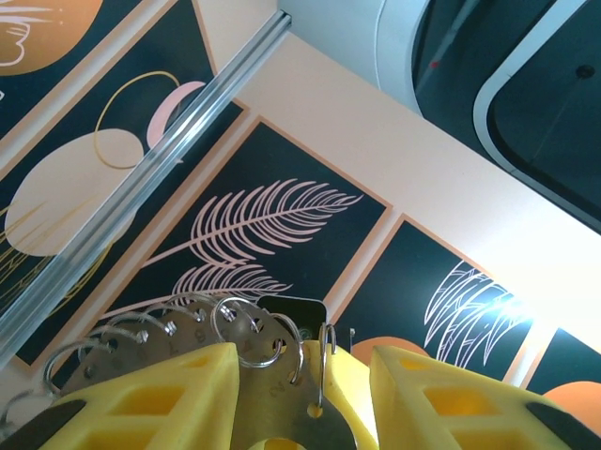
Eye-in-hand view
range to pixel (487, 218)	72.9 cm
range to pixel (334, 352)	11.2 cm
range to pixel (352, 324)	68.0 cm
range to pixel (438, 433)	5.6 cm
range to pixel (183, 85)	65.8 cm
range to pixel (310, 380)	10.8 cm
